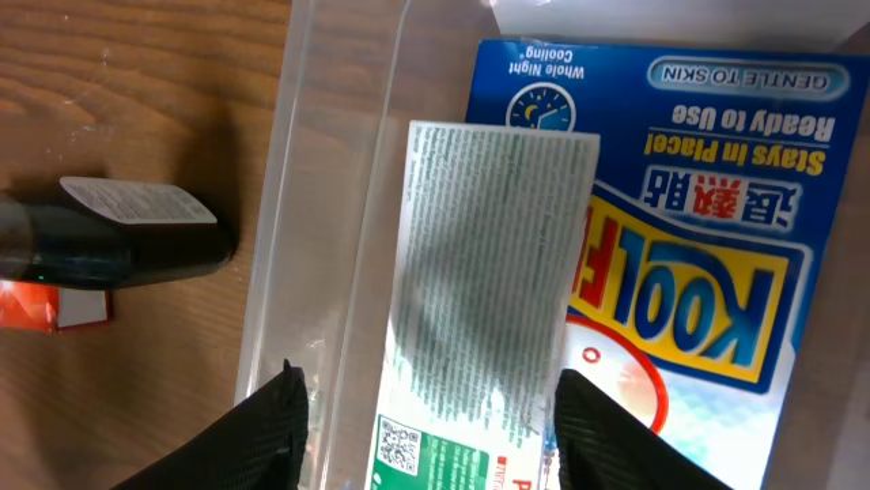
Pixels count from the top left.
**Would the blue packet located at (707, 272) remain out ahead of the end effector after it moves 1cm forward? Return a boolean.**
true

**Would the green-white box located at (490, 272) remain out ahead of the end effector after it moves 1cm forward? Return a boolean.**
true

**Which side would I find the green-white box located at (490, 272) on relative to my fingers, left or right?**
right

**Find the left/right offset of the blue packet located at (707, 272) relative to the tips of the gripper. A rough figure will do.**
right: 0.08m

